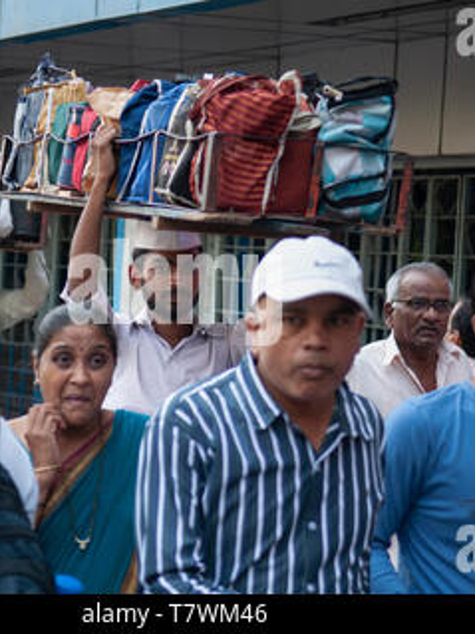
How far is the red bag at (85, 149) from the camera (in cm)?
443.4
